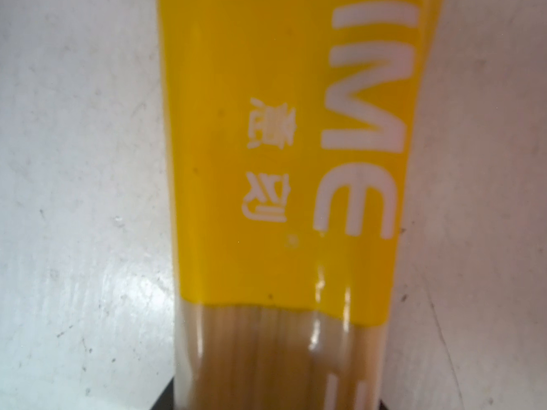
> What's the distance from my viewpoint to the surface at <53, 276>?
0.097 metres.
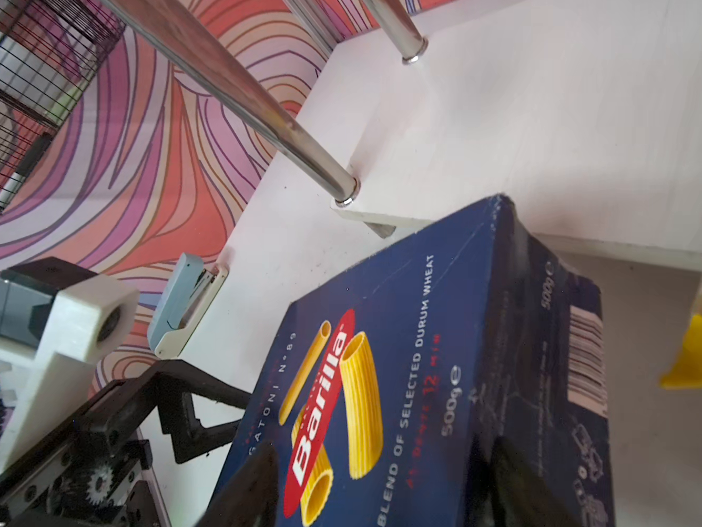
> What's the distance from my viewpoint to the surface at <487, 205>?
0.123 metres.
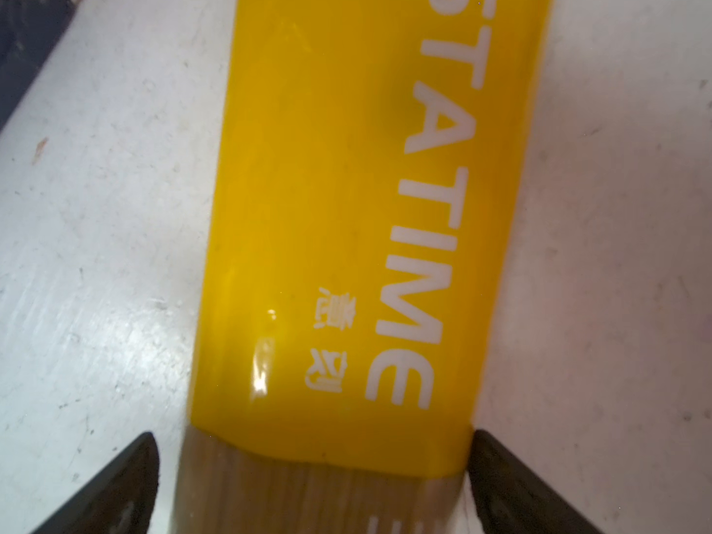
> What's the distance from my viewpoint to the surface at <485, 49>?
0.078 metres.
